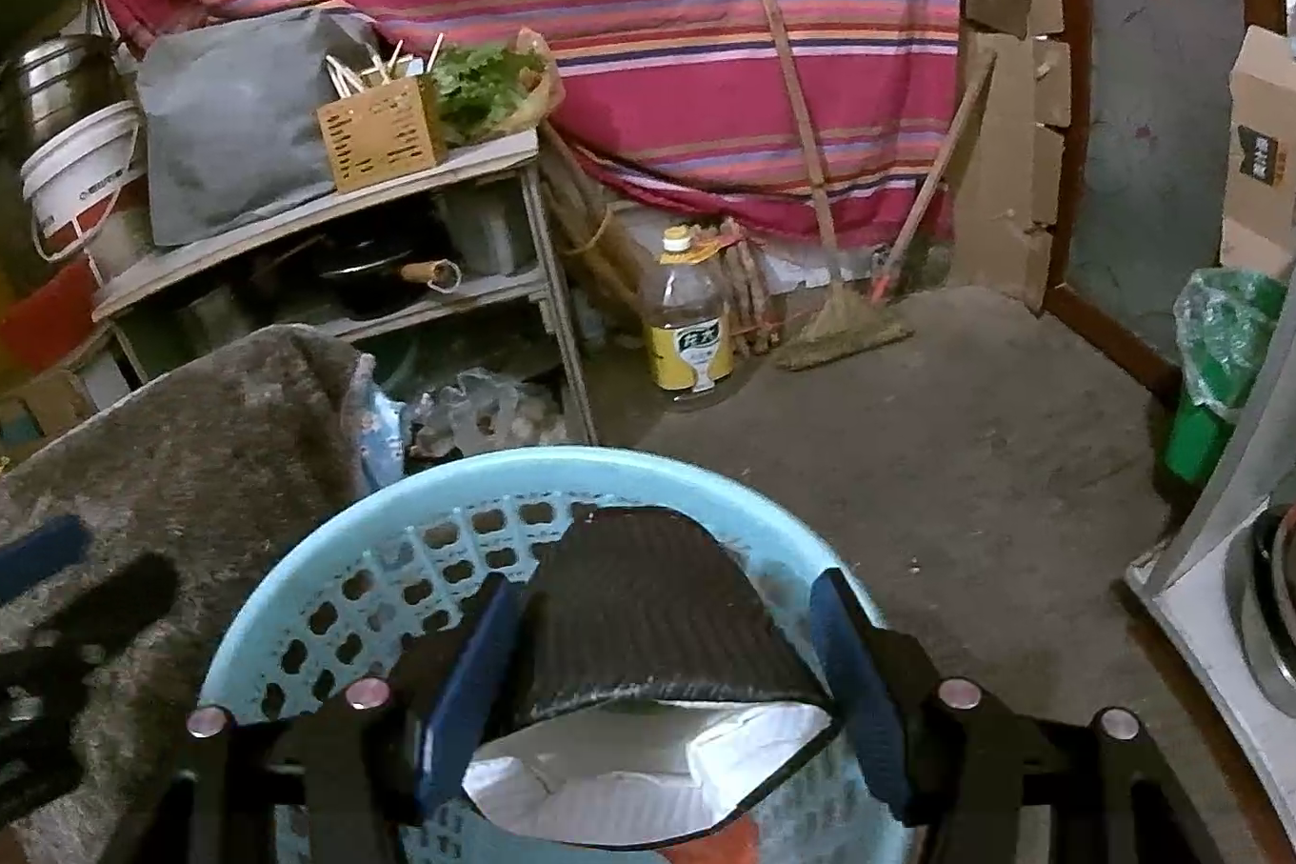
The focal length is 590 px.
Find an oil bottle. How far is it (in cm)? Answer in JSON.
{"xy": [687, 330], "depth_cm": 101.2}
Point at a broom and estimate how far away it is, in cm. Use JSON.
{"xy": [846, 325], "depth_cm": 119.4}
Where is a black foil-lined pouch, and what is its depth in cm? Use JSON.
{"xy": [655, 708], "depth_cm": 8.6}
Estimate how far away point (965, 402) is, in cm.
103.7
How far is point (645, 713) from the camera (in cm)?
8.7
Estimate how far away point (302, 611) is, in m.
0.206
